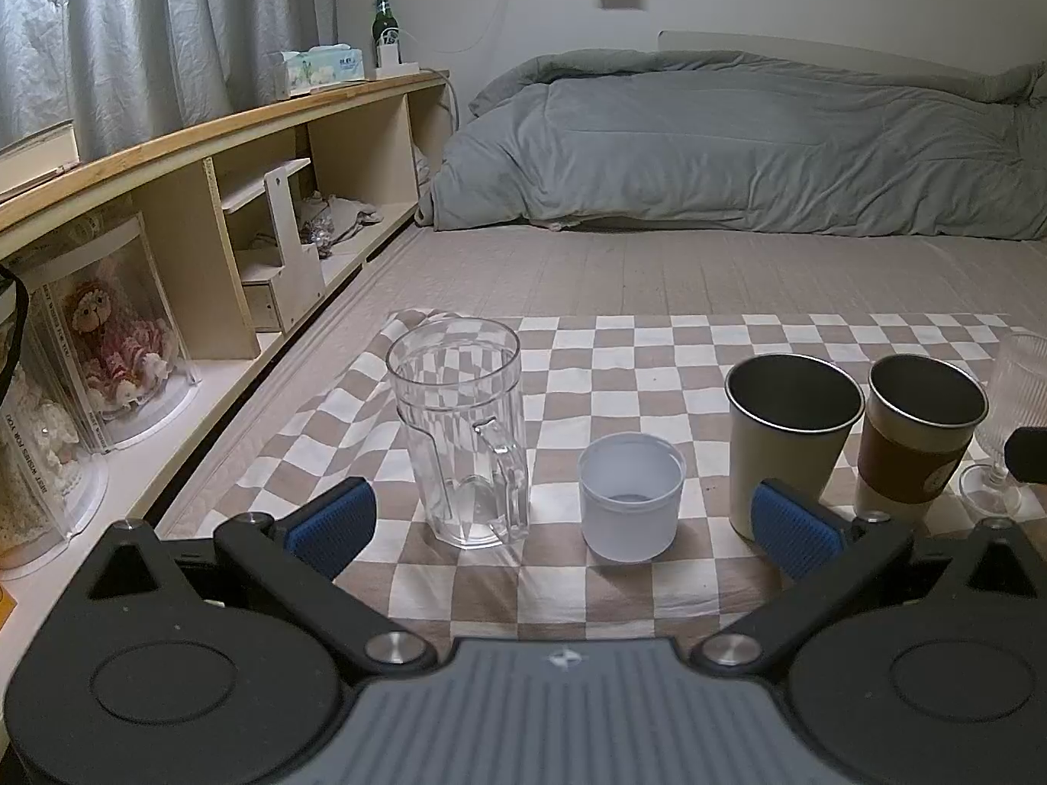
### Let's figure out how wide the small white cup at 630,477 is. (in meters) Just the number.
0.059

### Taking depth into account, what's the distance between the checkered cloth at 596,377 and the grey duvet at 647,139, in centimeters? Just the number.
75.7

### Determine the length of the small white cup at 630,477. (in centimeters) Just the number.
8.5

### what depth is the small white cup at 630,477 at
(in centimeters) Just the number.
36.8

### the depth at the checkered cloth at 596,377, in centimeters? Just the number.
53.1

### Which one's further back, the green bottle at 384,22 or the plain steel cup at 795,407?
green bottle

